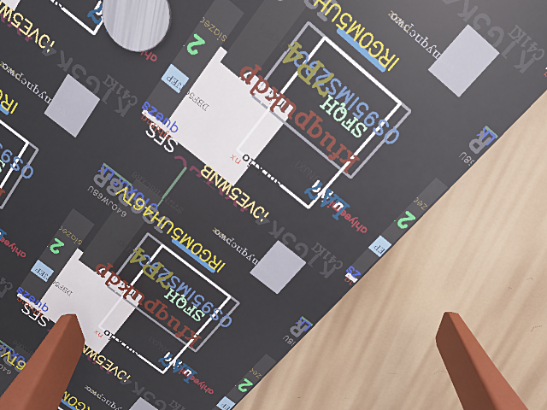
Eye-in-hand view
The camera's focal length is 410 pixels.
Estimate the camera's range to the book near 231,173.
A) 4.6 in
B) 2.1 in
A)

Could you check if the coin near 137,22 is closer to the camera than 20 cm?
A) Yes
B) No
A)

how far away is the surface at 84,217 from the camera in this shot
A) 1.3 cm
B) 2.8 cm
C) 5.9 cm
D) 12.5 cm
D)

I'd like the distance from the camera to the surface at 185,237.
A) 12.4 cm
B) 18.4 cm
A)

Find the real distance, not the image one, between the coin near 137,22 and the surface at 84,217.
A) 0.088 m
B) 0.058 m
B)

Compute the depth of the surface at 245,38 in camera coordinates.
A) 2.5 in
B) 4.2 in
B)

